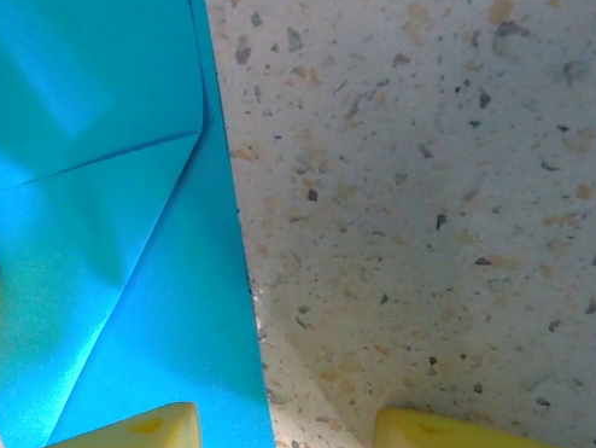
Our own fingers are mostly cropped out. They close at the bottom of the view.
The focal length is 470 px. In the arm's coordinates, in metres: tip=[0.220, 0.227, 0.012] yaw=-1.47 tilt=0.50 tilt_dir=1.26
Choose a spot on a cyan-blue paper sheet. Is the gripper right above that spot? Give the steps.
Cyan-blue paper sheet: at (56, 83)
Going straight down, the gripper lands at: (300, 412)
Offset right in the picture ≈ -0.057 m
Offset up in the picture ≈ 0.067 m
Picture right, in the arm's axes = (cos(yaw), sin(yaw)) = (cos(-1.47), sin(-1.47)) = (0.101, -0.995)
Picture up, in the arm's axes = (-sin(yaw), cos(yaw)) = (0.995, 0.101)
Move = offset right * picture right + offset up * picture up = -0.057 * (0.101, -0.995) + 0.067 * (0.995, 0.101) = (0.061, 0.063) m
Goal = tip + move = (0.220, 0.227) + (0.061, 0.063) = (0.281, 0.290) m
Distance to move = sqrt(0.061^2 + 0.063^2) = 0.088 m
Lined up (within 0.02 m)? 0.088 >= 0.02, so no
